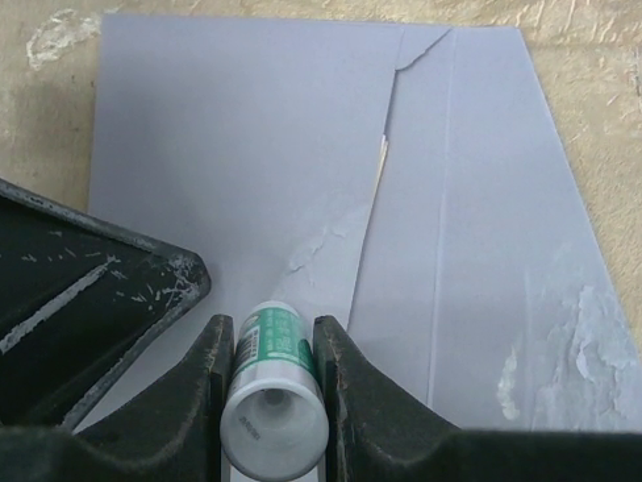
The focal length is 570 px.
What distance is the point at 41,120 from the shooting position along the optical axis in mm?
180

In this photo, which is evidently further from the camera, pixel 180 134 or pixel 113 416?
pixel 180 134

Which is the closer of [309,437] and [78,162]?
[309,437]

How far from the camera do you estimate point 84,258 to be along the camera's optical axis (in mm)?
136

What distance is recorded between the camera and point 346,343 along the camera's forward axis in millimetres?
135

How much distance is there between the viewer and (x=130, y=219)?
0.18 metres

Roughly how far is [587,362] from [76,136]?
173 millimetres

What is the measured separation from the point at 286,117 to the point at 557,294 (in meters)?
0.10

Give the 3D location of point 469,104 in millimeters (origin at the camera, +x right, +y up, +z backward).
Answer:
(45, 41, -180)

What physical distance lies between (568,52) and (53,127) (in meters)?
0.16

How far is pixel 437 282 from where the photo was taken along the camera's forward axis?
177mm

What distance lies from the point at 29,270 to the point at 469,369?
0.13m

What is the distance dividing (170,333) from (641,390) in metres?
0.14

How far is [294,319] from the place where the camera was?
146 mm

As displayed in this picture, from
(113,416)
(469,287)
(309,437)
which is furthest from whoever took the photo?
(469,287)

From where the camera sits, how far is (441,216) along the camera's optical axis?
17.8 cm

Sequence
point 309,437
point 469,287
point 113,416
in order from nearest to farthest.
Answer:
1. point 113,416
2. point 309,437
3. point 469,287

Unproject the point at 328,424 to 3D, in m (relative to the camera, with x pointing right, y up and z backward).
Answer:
(0.001, -0.035, -0.107)

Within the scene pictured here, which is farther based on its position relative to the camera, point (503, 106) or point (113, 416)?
point (503, 106)

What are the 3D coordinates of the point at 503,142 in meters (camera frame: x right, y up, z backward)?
(0.055, 0.030, -0.179)

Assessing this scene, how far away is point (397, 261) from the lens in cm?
17.7

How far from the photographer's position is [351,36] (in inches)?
7.12

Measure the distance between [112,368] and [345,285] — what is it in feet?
0.24
